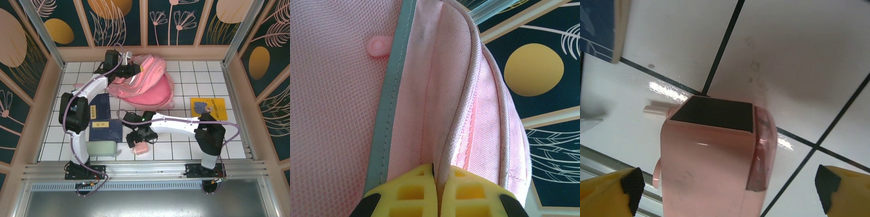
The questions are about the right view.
In the direction the fingers point, how far is the short pale knob at 654,111 ahead of the jaws?
63 millimeters
Relative to the gripper, how far over to the left or right is the short pale knob at 654,111?
left 60 millimeters
